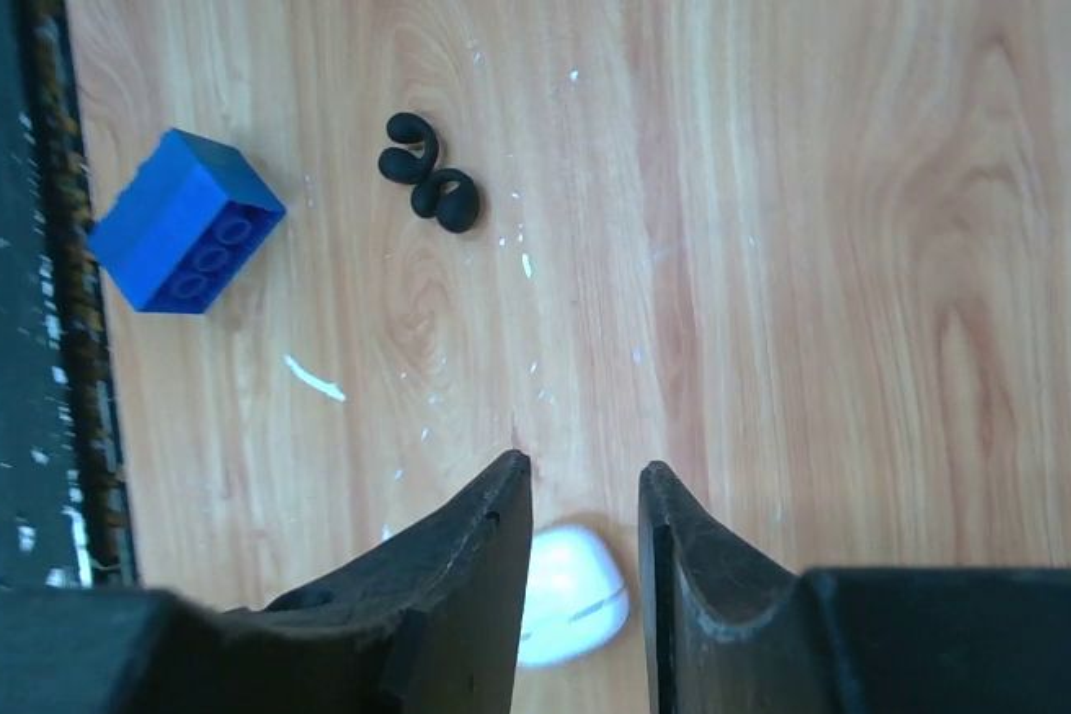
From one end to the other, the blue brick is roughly 72 mm.
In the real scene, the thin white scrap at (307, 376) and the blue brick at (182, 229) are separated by 73 mm, point to point.
